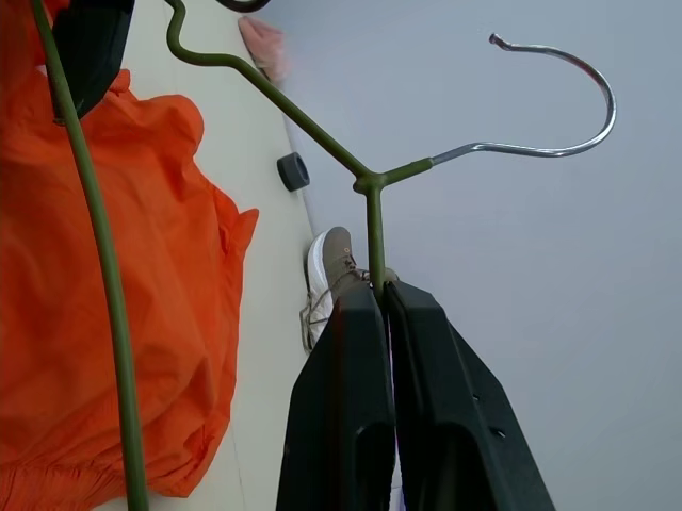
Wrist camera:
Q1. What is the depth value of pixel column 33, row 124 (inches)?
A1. 8.2 inches

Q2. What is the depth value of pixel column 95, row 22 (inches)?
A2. 6.8 inches

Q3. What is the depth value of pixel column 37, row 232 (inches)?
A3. 7.8 inches

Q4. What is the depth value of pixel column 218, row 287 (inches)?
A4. 14.1 inches

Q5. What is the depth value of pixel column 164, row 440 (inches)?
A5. 9.3 inches

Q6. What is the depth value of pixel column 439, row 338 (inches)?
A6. 2.8 inches

